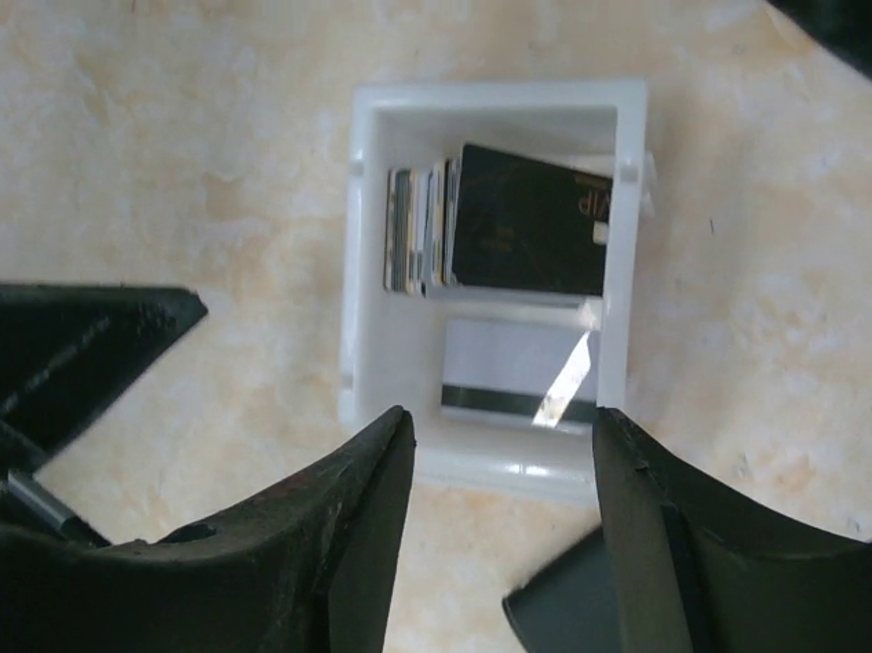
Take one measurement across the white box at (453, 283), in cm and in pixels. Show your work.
Physical size ≈ 11.9 cm
Edge pixels: (344, 278), (631, 292)
Apparent size = √((631 − 344)² + (292 − 278)²) = 287 px
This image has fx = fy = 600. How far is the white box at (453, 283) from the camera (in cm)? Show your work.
Depth = focal length × physical size ÷ apparent size = 600 × 11.9 ÷ 287 = 24.9 cm
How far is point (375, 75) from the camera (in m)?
0.324
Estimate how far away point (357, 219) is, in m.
0.249
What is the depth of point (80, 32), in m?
0.373
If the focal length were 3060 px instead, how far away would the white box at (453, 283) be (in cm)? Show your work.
Depth = focal length × physical size ÷ apparent size = 3060 × 11.9 ÷ 287 = 126.9 cm
